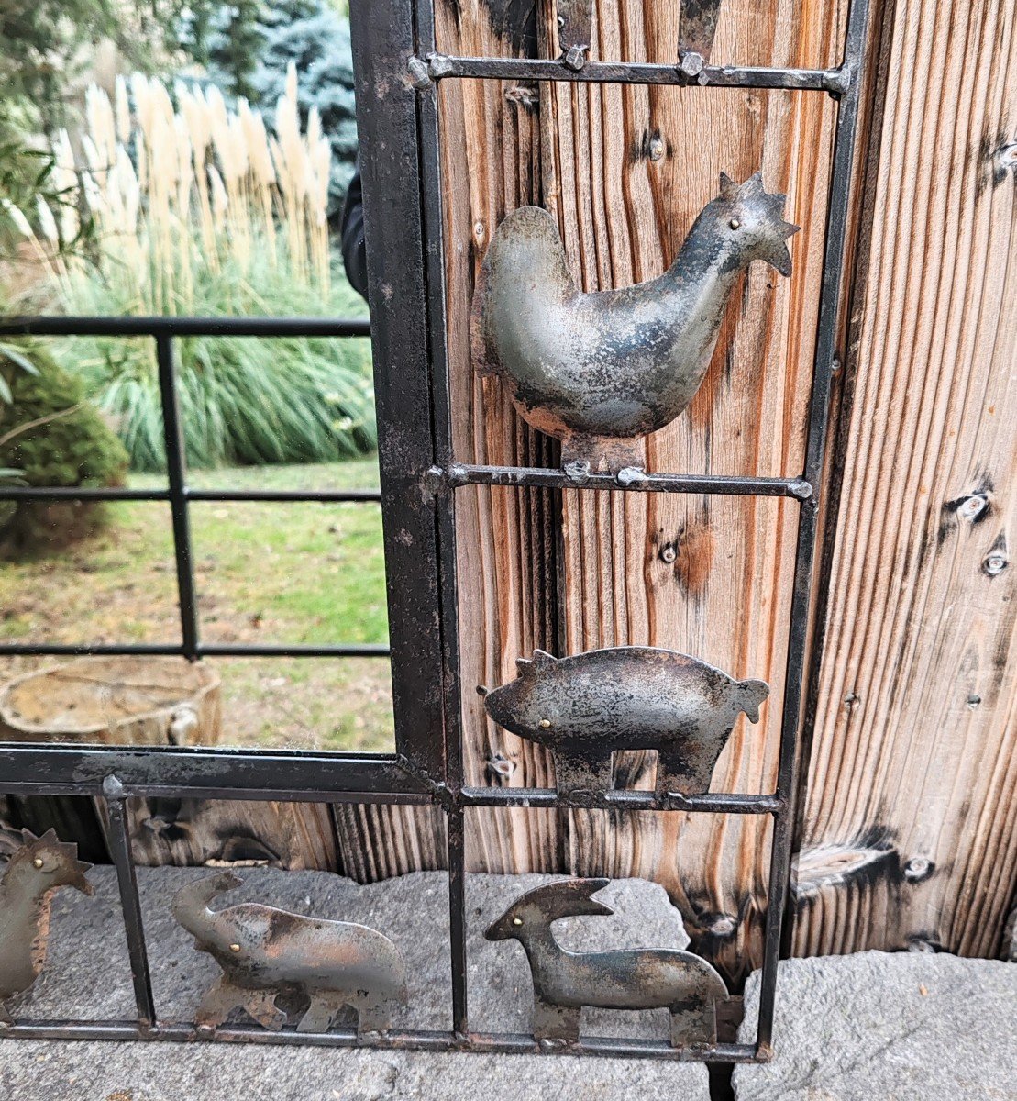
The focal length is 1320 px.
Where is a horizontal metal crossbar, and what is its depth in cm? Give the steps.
Pixel: (627, 73)
Edges: (410, 64), (848, 81)
Size in the image = sqrt((848 - 410)^2 + (81 - 64)^2) = 438 px
True size: about 16.0 cm
Depth = focal length * true size / size in the image = 1320 * 16.0 / 438 = 48.2 cm
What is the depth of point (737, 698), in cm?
54.1
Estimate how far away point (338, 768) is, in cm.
57.7
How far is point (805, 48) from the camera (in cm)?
51.4
